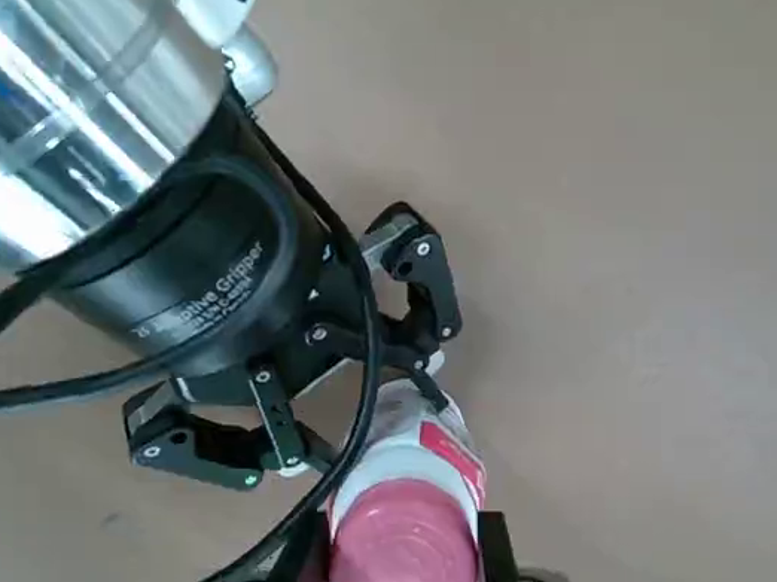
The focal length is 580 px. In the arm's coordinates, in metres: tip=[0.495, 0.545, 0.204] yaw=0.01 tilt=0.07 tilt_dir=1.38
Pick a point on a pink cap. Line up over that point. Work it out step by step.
Pink cap: at (402, 557)
Spot straight below the gripper: (406, 534)
Error right in the picture ≈ 0.000 m
Error up in the picture ≈ -0.003 m
Picture right, in the arm's axes = (cos(yaw), sin(yaw)) = (cos(0.01), sin(0.01)) = (1.000, 0.010)
Picture up, in the arm's axes = (-sin(yaw), cos(yaw)) = (-0.010, 1.000)
Move = error right * picture right + error up * picture up = 0.000 * (1.000, 0.010) + (-0.003) * (-0.010, 1.000) = (0.000, -0.003) m
Target = tip + move = (0.495, 0.545) + (0.000, -0.003) = (0.495, 0.542) m
Length of the move = sqrt(0.000^2 + (-0.003)^2) = 0.003 m
Lined up to begin with (within 0.02 m)? 0.003 < 0.02, so yes
